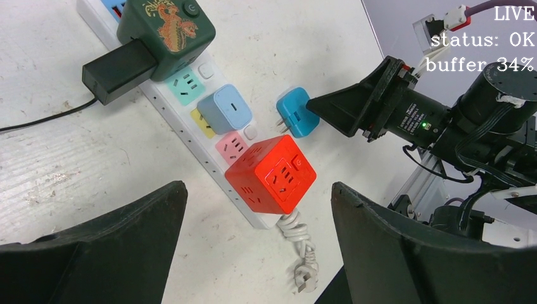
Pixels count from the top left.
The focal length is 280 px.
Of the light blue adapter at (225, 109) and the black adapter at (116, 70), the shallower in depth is the black adapter.
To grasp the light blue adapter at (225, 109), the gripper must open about 0.045 m.
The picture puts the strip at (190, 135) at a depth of 0.281 m.
